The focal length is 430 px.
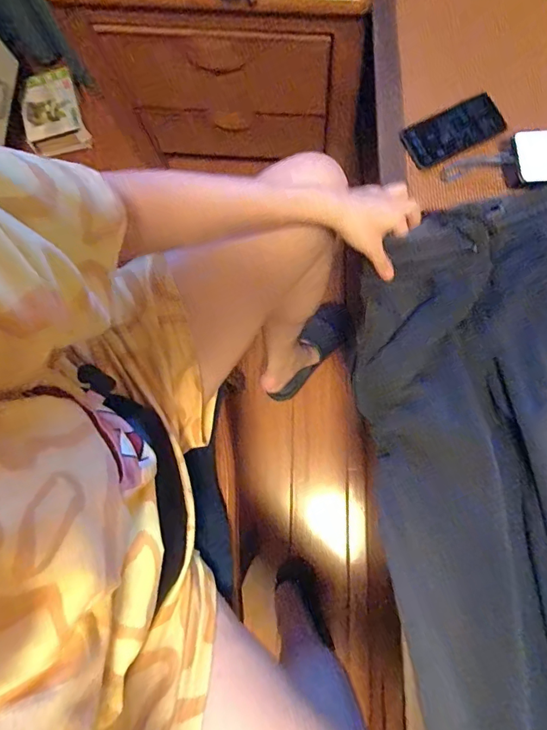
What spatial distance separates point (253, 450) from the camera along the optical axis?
1.011 meters

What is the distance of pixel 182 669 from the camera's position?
16.80 inches

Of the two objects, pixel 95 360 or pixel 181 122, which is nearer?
pixel 95 360

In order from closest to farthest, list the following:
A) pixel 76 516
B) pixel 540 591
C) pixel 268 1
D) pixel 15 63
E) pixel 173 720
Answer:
1. pixel 76 516
2. pixel 173 720
3. pixel 540 591
4. pixel 268 1
5. pixel 15 63

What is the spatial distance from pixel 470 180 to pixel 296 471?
691mm

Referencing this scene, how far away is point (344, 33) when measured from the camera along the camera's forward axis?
2.211ft

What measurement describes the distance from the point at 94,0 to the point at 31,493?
0.805 metres

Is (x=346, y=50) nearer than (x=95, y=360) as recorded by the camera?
No

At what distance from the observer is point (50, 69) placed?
1126 mm

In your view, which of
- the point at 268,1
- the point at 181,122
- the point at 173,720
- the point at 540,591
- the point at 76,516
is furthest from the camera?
the point at 181,122

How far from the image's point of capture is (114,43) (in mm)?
740

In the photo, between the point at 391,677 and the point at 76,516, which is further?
the point at 391,677

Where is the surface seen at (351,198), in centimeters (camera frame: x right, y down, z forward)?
(9.0, -18.6, 45.4)

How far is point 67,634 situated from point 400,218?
474mm

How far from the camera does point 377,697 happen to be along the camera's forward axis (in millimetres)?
737

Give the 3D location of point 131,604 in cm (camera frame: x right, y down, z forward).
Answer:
(-9.7, 16.7, 32.9)

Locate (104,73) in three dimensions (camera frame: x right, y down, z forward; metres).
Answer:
(-0.314, -0.563, 0.813)

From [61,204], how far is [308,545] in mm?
869

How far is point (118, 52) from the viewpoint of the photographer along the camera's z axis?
76.2 cm

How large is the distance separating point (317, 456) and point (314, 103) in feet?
2.486

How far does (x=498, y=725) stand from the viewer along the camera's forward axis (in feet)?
1.753

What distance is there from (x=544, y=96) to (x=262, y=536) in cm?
111.3

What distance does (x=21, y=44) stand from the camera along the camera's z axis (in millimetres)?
1085
